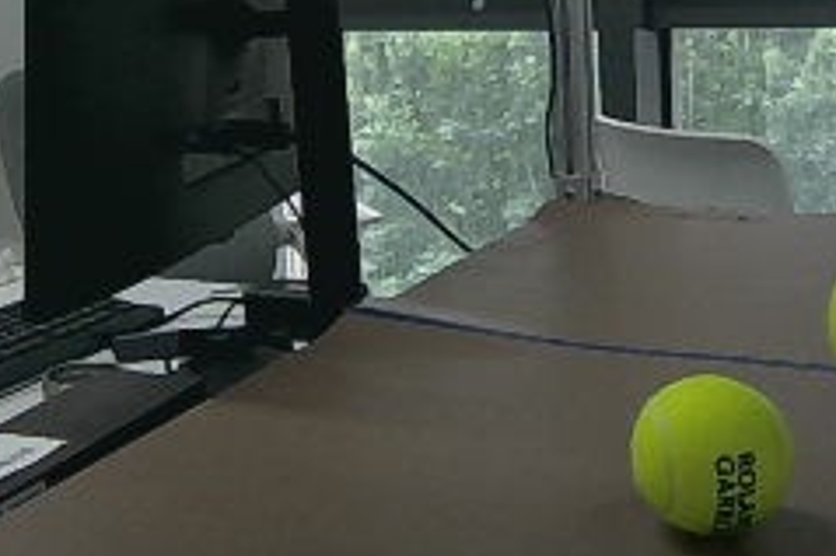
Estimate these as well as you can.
**If the monitor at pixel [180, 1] were moved slightly leftward in the frame, would it get farther from the yellow tennis ball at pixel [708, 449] in the image?**
Yes

**Trading the positions of the yellow tennis ball and the monitor, which of them, the monitor or the yellow tennis ball, moves to the left?**
The yellow tennis ball

